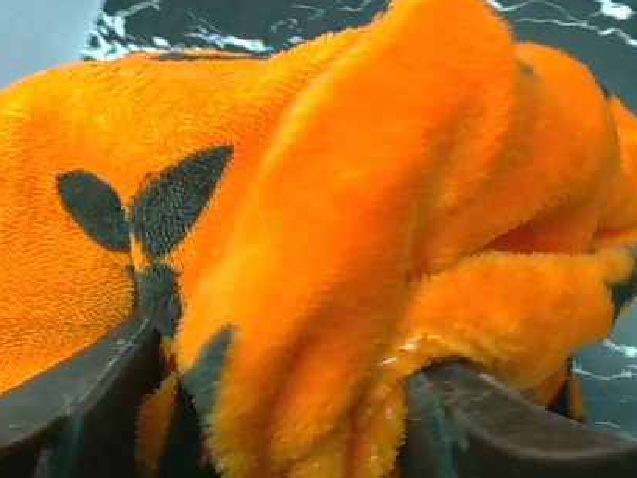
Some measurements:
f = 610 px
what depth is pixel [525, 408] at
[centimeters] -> Maybe 8.3 centimeters.
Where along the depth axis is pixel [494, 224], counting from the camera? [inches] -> Its depth is about 4.4 inches.
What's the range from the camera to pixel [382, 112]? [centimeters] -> I'd estimate 10.1 centimeters.
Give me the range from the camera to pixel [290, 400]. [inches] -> 3.9 inches from the camera.
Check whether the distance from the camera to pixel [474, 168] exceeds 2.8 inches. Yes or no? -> Yes.
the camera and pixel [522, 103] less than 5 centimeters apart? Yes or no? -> No.
